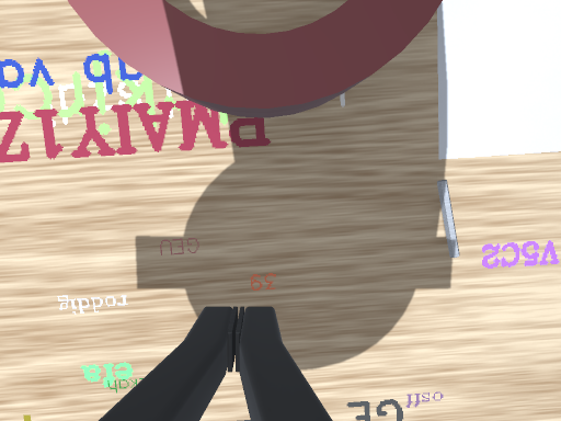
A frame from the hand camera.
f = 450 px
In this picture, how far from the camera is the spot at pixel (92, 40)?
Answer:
16.4 cm
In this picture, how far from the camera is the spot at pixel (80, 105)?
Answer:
16.7 cm
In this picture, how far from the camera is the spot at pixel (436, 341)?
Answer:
18.5 cm
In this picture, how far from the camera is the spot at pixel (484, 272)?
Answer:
18.1 cm
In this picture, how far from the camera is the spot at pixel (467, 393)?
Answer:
18.9 cm
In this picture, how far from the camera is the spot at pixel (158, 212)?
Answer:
17.4 cm
